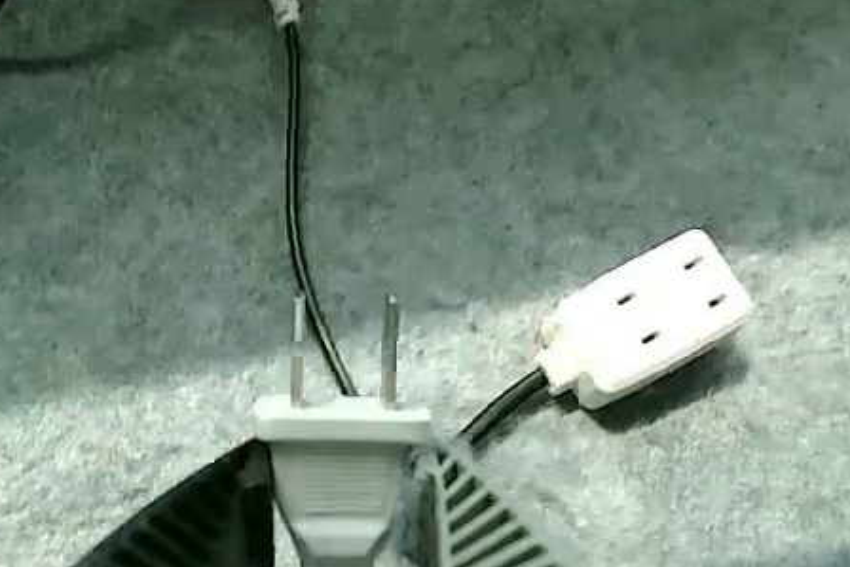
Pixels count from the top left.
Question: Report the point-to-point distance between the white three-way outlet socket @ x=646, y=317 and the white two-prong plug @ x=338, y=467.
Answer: 13.9 centimetres.

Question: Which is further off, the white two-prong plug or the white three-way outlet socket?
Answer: The white three-way outlet socket.

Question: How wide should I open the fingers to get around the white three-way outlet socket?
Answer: 3.1 centimetres.

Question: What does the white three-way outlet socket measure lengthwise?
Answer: 5.8 centimetres.

